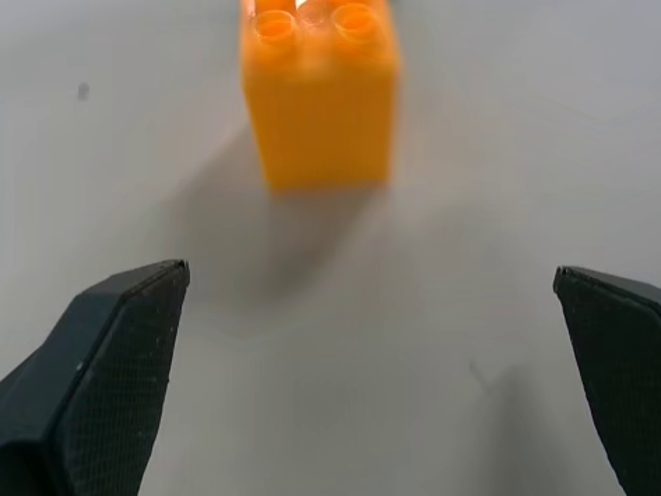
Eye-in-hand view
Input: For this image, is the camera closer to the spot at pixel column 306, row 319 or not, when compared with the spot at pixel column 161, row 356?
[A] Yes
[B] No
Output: B
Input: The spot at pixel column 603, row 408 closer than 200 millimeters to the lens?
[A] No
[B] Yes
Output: B
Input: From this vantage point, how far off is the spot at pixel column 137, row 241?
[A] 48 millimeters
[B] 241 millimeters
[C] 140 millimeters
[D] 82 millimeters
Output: C
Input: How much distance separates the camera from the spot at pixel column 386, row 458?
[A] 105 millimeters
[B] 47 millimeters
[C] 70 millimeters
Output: A
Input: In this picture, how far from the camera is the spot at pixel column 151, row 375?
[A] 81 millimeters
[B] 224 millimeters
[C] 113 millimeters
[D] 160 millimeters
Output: A
